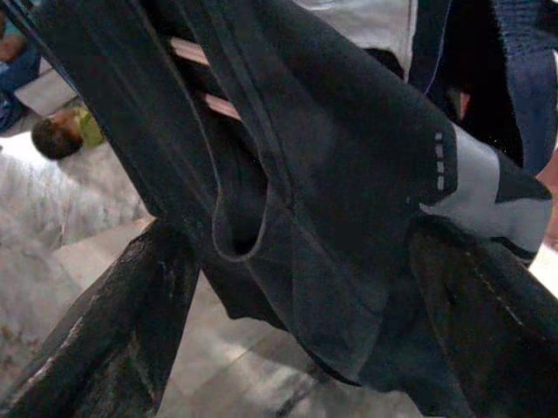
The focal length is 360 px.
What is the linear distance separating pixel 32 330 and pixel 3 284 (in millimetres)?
189

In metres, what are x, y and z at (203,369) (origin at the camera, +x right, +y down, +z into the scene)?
(-0.179, 0.365, 0.801)

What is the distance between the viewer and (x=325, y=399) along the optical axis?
0.736 metres

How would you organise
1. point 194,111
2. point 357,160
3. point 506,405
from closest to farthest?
1. point 506,405
2. point 357,160
3. point 194,111

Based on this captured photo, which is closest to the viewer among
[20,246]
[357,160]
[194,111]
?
[357,160]

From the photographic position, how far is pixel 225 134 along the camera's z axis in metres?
0.186

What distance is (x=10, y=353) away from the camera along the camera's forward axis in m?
0.899

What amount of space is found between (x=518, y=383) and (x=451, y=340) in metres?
0.020

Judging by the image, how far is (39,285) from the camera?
0.970 metres

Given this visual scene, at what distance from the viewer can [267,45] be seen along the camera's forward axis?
0.410 feet

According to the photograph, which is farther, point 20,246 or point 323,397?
point 20,246

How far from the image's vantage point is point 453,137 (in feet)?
0.393

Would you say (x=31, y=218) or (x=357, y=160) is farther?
(x=31, y=218)

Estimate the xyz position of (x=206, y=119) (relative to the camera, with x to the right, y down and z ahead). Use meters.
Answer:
(-0.039, -0.046, 0.181)

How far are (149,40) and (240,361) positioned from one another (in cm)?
76.6

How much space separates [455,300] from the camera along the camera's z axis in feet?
0.251

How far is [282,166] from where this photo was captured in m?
0.151

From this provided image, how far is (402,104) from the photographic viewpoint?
0.376 feet

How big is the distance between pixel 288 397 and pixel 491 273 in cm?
78.8

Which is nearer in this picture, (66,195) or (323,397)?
(323,397)

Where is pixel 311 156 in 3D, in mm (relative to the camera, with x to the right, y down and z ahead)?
(12, -21, 142)

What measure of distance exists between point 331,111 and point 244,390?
30.73 inches

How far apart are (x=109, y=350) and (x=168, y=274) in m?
0.022
